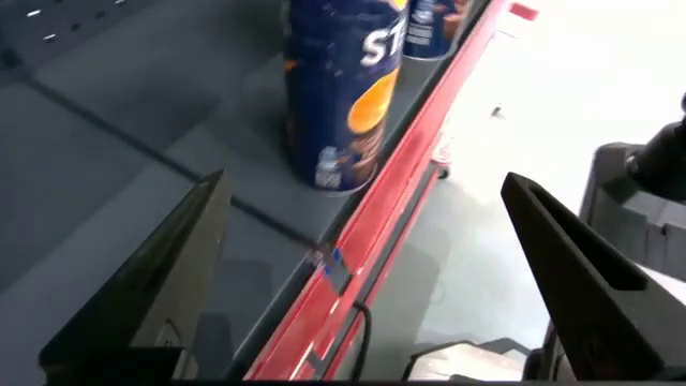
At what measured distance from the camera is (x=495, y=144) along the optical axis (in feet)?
5.236

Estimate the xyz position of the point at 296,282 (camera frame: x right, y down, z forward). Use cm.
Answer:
(-2.8, 5.1, 22.0)

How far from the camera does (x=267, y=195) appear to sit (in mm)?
251

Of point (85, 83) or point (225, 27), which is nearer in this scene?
point (85, 83)

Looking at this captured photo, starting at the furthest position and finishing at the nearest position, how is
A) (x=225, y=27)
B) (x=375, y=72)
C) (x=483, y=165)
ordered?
1. (x=483, y=165)
2. (x=225, y=27)
3. (x=375, y=72)

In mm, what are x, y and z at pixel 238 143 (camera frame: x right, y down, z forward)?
(-80, -44, 276)

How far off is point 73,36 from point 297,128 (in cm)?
24.7

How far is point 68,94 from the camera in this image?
11.30 inches

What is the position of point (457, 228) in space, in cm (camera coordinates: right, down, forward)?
(43.7, 10.8, 134.7)

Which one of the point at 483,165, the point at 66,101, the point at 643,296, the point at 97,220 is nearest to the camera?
the point at 643,296

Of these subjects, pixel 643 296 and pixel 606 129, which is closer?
pixel 643 296

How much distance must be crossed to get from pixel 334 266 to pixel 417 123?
5.85 inches

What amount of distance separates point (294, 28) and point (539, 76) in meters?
2.010

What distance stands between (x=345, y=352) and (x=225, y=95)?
2.821 feet

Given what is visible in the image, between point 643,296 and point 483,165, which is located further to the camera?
point 483,165

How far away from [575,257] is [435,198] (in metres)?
1.343

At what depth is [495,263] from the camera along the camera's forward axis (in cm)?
129.2

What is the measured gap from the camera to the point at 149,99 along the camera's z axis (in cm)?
29.3

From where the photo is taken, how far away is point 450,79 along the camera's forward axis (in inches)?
13.93

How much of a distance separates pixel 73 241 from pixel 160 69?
169 millimetres

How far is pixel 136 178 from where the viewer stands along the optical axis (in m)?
0.251

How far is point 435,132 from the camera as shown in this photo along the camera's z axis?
1.143 feet

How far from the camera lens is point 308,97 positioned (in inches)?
7.92
